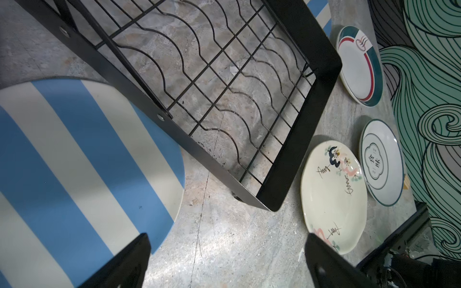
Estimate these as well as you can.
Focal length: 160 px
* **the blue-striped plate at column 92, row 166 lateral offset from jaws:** 14.1 cm to the left
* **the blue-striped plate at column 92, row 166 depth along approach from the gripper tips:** 8.4 cm
